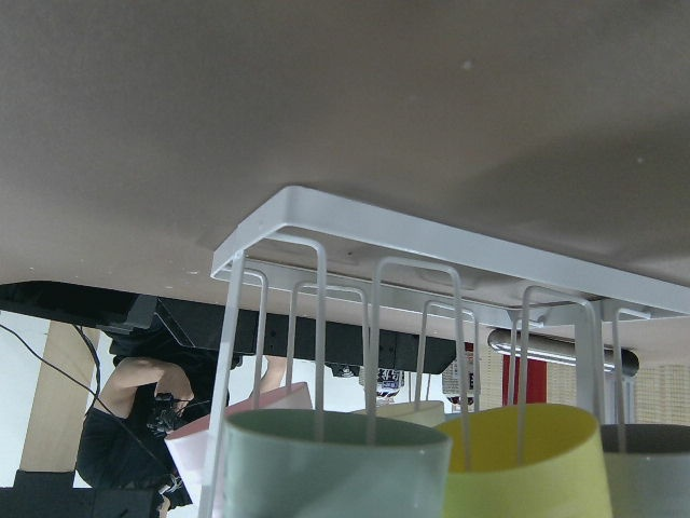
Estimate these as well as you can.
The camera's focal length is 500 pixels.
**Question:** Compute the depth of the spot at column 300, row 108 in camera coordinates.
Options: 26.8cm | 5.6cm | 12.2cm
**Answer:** 12.2cm

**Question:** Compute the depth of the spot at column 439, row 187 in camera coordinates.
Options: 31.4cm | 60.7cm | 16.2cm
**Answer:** 16.2cm

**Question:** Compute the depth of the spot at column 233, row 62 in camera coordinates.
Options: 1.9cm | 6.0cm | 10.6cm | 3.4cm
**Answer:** 10.6cm

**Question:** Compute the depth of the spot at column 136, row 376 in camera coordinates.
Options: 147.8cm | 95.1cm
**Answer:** 147.8cm

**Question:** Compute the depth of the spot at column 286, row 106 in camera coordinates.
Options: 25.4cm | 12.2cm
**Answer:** 12.2cm

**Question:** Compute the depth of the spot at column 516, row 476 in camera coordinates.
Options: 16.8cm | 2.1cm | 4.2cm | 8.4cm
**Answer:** 16.8cm

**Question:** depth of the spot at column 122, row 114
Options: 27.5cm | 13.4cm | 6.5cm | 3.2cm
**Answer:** 13.4cm

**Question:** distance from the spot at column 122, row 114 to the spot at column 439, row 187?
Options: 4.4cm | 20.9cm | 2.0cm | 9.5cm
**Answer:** 9.5cm

